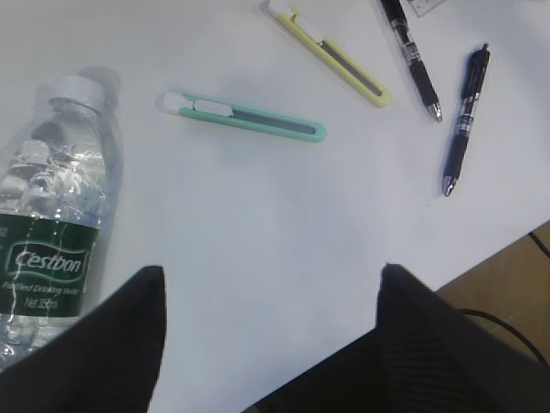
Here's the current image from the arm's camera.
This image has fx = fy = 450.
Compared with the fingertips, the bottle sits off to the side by 5.1 inches to the left.
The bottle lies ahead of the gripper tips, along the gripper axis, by 5.1 inches.
